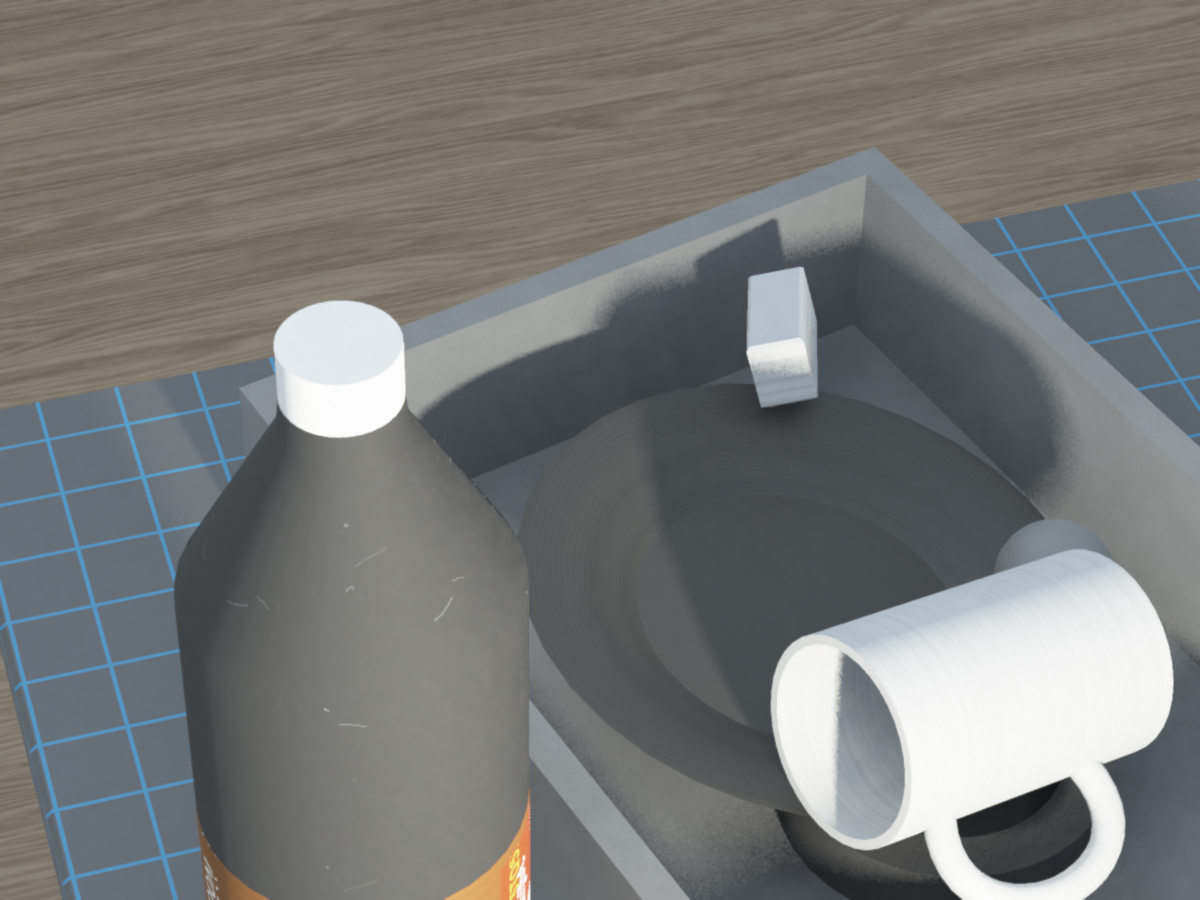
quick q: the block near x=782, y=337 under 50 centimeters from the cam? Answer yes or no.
no
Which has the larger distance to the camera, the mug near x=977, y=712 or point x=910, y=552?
point x=910, y=552
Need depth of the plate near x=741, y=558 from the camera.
109.1 centimeters
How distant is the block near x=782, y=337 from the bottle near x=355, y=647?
36.1 centimeters
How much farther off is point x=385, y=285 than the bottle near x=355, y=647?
184.3 centimeters
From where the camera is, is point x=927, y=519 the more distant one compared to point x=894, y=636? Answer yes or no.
yes
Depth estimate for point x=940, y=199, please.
271.3 centimeters
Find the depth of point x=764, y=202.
118.0 centimeters
